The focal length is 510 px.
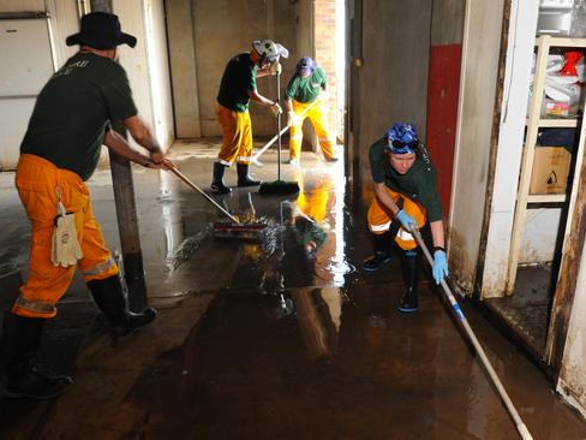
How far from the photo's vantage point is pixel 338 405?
2364mm

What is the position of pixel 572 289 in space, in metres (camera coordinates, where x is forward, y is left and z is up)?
(2.25, -1.26, -0.31)

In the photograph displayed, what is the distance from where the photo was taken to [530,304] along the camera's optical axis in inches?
124

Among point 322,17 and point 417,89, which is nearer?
point 417,89

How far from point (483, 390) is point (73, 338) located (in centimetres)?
232

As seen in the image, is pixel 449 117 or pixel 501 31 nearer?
pixel 501 31

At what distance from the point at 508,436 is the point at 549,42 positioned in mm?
2132

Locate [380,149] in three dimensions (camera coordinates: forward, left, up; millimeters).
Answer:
(3296, -569, 459)

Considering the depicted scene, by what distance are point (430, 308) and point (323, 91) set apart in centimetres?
490

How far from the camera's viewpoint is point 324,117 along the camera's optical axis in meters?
7.60

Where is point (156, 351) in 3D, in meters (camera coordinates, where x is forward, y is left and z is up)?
(2.86, 0.77, -0.74)

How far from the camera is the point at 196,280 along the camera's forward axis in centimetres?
378

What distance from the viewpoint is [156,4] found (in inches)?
382

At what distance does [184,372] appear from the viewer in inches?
105

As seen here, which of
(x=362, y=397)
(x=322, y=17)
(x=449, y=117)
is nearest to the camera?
(x=362, y=397)

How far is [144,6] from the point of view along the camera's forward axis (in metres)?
7.94

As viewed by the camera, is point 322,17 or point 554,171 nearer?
point 554,171

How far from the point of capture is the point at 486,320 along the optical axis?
3107 millimetres

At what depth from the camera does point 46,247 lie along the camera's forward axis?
8.10ft

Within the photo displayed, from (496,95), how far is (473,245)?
951 mm

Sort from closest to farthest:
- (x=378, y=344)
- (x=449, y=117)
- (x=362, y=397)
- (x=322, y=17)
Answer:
(x=362, y=397)
(x=378, y=344)
(x=449, y=117)
(x=322, y=17)

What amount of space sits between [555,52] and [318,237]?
2.37 metres

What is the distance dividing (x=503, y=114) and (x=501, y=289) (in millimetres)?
1113
